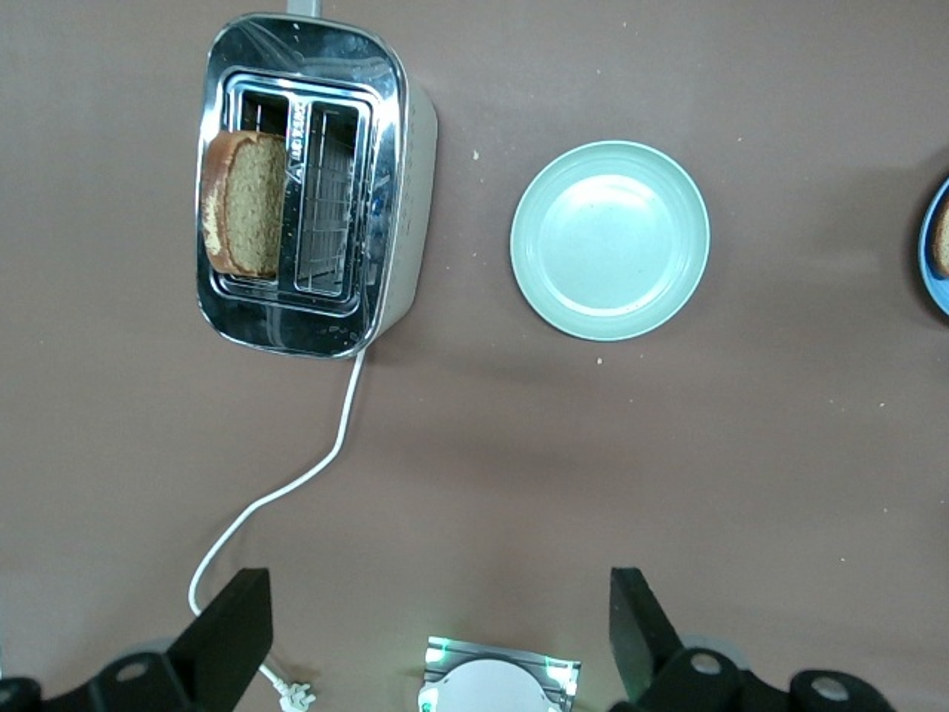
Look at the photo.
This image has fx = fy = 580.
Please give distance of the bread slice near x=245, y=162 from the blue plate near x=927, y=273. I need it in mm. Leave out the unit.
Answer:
642
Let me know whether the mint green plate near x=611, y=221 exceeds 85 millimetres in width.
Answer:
yes
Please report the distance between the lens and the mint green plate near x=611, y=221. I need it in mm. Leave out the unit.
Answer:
589
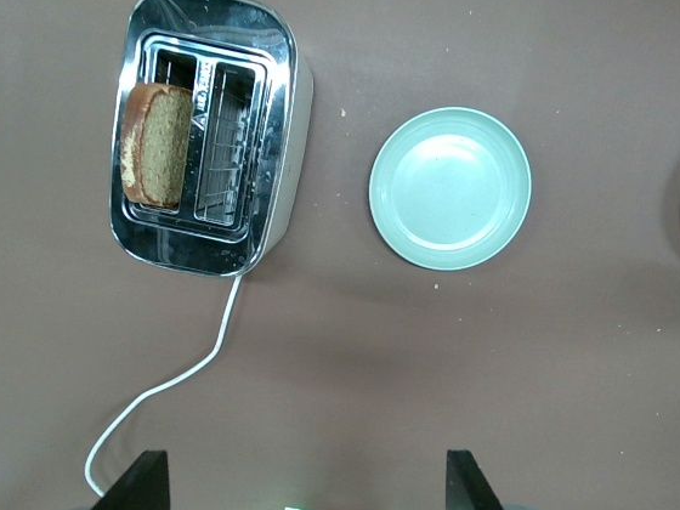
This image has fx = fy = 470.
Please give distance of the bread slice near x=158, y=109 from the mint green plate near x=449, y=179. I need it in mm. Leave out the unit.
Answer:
353
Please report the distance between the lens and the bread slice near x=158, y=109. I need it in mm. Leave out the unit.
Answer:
391
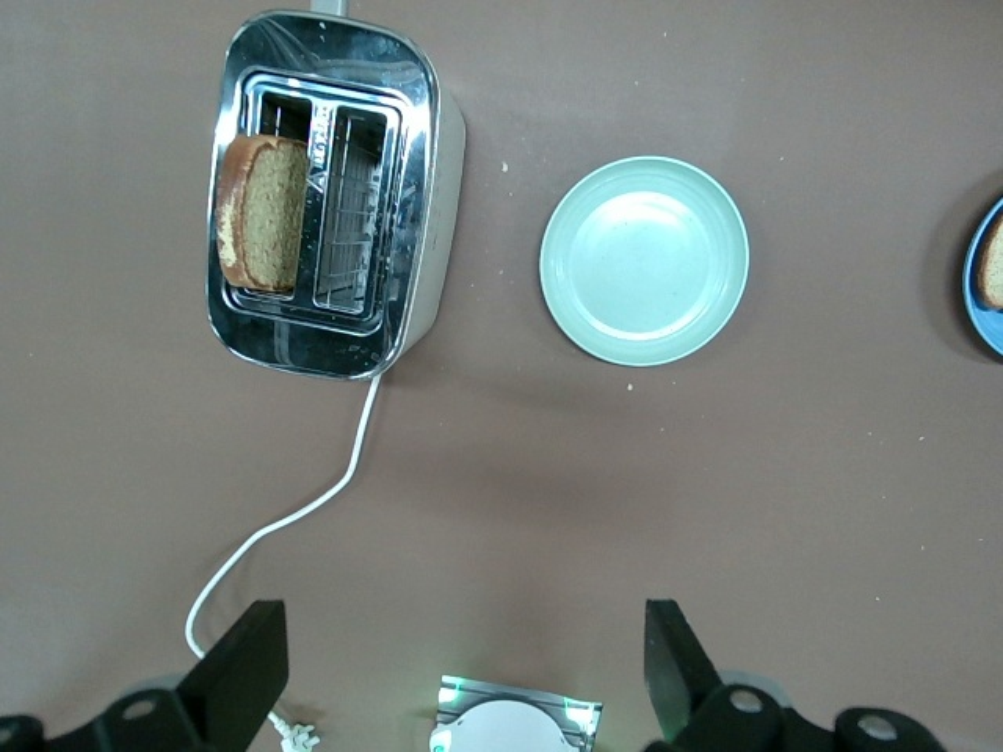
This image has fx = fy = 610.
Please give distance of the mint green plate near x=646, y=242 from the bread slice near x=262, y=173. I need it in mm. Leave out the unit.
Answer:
355
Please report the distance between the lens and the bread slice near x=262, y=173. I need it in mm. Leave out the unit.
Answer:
397
